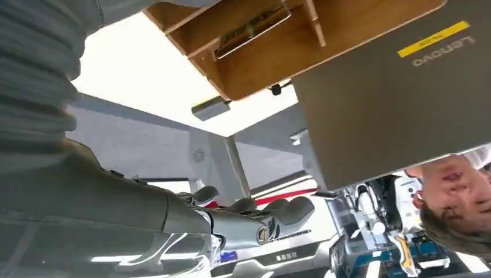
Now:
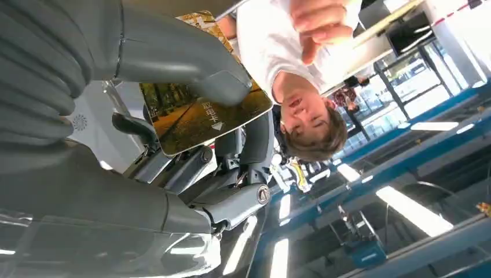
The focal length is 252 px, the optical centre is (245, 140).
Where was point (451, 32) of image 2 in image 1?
out of view
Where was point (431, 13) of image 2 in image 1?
out of view
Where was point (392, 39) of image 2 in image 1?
out of view
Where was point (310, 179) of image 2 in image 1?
[419, 263]
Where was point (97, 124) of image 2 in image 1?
[212, 160]
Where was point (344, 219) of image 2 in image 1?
out of view
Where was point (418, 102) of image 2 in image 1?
out of view
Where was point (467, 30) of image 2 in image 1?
out of view
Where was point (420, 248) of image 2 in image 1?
out of view
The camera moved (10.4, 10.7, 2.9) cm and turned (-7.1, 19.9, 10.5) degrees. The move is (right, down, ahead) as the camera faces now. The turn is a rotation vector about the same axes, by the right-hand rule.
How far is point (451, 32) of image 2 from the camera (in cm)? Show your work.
In image 1: out of view, so can't triangulate
Depth ≈ 392.9 cm
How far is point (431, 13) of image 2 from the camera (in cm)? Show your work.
In image 1: out of view, so can't triangulate
Depth ≈ 241.2 cm
